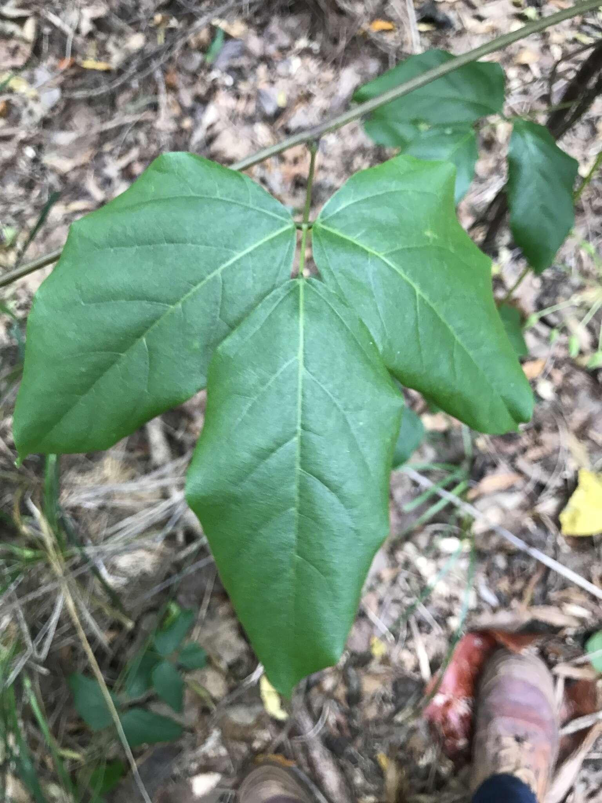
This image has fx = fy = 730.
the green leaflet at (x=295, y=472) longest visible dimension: 122 mm.
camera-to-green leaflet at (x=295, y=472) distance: 213 mm.
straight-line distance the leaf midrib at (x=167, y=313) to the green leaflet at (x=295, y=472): 63 mm.
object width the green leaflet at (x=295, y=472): 58 mm.
